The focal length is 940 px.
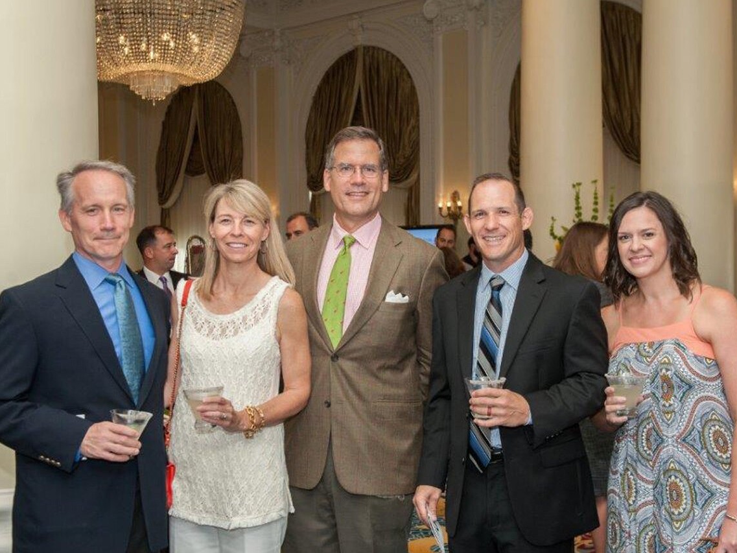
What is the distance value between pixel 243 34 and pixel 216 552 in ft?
44.9

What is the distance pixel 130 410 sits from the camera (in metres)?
2.43

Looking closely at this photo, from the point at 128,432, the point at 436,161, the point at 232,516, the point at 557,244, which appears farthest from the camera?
the point at 436,161

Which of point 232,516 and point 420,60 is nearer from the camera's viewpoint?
point 232,516

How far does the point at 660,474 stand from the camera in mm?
2823

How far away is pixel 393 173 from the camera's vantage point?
13.7 meters

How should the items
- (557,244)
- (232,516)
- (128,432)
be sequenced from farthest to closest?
1. (557,244)
2. (232,516)
3. (128,432)

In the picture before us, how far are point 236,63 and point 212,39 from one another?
6223mm

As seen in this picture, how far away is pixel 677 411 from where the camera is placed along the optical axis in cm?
281

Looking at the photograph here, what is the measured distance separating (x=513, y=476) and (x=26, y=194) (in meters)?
1.77

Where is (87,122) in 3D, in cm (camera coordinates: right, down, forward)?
(-96, -53, 322)

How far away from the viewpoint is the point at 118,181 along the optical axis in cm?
258

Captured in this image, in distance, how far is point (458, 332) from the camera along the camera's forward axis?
295 cm

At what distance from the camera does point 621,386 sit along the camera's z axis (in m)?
2.68

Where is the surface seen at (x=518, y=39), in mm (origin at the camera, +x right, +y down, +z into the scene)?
(1972, -3103, 12321)

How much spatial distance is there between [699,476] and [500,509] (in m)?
0.59

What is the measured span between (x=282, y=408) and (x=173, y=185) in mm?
14434

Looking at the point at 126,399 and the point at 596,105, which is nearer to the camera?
the point at 126,399

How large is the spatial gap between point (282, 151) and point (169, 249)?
7.28 metres

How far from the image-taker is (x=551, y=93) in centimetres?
731

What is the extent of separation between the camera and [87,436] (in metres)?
2.32

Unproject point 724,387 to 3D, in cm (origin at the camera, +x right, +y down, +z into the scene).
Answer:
(106, 33, 280)

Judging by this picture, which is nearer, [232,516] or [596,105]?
[232,516]
